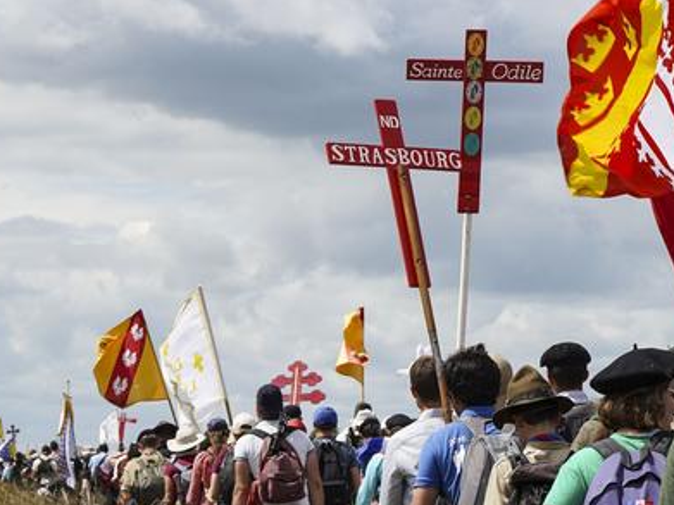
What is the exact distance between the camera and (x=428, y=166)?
26163 millimetres

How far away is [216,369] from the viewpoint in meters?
44.8

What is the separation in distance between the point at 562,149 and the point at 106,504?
29364 millimetres

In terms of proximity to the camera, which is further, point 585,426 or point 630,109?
point 630,109

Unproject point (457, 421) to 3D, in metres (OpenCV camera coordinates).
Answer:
(0.52, 0.73, 17.55)

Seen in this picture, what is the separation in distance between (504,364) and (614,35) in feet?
30.5

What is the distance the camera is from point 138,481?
41.5m

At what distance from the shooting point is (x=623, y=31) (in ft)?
94.4

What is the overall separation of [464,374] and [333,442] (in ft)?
44.9

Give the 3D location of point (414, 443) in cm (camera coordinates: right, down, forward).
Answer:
(36, 89, 1900)

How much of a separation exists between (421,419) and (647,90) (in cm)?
871

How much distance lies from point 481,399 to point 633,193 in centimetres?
1036

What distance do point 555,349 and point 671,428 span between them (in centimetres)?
410

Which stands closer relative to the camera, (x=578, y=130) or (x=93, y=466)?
(x=578, y=130)

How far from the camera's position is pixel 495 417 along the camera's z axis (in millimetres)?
16107

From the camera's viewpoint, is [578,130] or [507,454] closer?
[507,454]

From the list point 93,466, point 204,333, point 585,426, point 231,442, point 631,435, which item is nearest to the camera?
point 631,435

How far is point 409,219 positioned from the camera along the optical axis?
25.6 meters

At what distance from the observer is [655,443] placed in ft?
44.7

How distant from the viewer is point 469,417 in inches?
680

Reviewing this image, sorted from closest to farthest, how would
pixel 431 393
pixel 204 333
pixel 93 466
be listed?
pixel 431 393 → pixel 204 333 → pixel 93 466

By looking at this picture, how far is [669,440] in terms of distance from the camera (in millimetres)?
13639

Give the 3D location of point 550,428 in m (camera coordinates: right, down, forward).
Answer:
(0.83, 0.68, 15.78)
